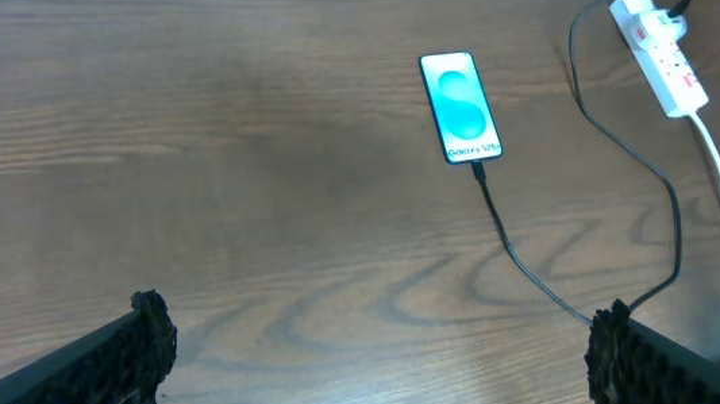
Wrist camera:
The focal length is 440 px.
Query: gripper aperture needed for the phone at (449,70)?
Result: 76 millimeters.
